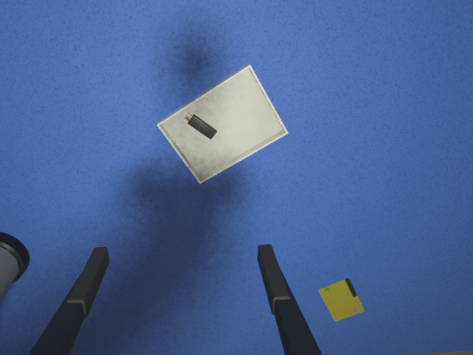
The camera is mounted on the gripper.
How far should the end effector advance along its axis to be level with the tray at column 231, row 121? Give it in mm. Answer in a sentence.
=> The along-axis distance from the fingertips to the tray at column 231, row 121 works out to 236 mm.
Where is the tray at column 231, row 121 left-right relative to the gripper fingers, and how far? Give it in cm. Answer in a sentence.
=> To be in line with the tray at column 231, row 121, the fingertips should slide 5.0 cm to the right.
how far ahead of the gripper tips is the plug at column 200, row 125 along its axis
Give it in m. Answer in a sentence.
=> Looking down the gripper's axis, the fingertips are behind the plug at column 200, row 125 by 0.229 m.
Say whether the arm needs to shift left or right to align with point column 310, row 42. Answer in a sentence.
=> Relative to the gripper, point column 310, row 42 is on the right.
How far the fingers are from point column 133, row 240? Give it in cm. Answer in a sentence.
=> Distance from the claw tips to point column 133, row 240 is estimated at 31.8 cm.
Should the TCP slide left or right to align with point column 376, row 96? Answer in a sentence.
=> Aligning the TCP with point column 376, row 96 requires a shift to the right.
